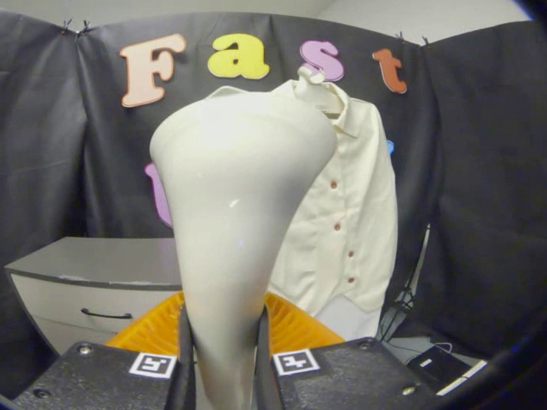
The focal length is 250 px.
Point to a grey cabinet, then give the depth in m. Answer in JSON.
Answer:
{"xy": [100, 277], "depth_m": 0.388}

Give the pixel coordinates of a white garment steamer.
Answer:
(233, 208)

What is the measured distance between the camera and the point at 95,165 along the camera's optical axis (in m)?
0.672

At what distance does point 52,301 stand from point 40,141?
0.533m

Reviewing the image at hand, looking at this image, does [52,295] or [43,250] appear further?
[43,250]

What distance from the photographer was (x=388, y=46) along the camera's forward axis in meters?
0.911

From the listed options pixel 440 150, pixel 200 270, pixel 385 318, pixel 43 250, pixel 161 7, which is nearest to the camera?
pixel 200 270

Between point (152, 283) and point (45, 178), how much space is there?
0.529 m

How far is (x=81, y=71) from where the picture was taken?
1.909ft

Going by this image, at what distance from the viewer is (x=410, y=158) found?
3.387 ft

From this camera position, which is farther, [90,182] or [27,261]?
[90,182]

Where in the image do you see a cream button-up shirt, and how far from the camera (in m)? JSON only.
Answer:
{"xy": [346, 208], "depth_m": 0.501}

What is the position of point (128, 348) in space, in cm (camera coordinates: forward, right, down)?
(6.9, -5.0, 6.4)

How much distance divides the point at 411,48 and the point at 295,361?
1530 mm

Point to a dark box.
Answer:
(434, 362)

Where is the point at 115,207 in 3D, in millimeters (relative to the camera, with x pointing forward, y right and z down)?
(734, -531, 18)

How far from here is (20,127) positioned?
15.49 inches

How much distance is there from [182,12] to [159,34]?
16.7cm

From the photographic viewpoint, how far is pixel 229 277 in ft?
0.309

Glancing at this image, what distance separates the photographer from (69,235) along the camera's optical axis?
1.995 feet

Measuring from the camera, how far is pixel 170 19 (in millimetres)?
662
